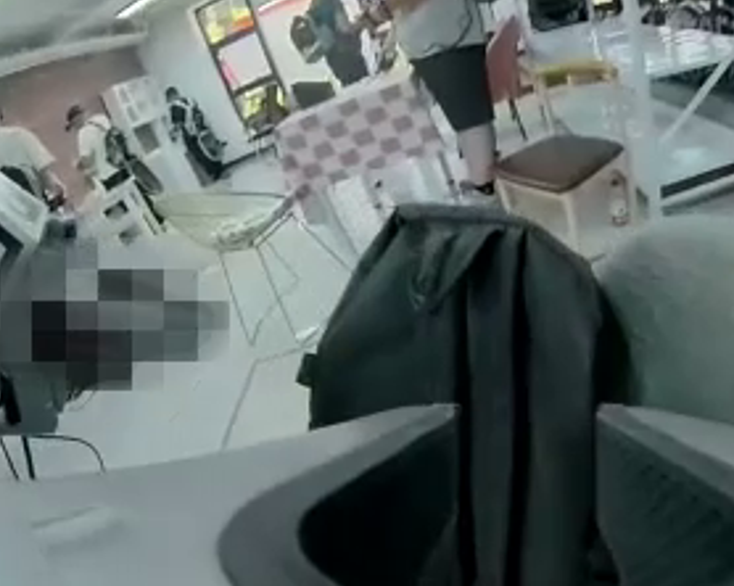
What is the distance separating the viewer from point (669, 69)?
886 millimetres

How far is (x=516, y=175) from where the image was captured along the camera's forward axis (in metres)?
1.183

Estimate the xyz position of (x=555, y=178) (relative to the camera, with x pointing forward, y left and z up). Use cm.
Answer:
(104.7, -54.2, 33.4)

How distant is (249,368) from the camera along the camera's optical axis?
1818 millimetres

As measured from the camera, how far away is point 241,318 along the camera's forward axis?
2187 mm

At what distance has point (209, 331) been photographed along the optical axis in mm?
2247

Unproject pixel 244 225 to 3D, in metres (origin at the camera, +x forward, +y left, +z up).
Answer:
(1.686, 0.502, 0.257)

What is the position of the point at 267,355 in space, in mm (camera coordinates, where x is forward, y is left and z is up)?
(1827, 424, -264)

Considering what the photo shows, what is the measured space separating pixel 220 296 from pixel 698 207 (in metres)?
2.548

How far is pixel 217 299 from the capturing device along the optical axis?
2497mm

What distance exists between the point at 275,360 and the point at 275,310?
38.0 cm

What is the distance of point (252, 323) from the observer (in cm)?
210.4

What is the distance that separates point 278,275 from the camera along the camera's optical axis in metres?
2.369

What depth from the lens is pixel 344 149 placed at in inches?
64.56
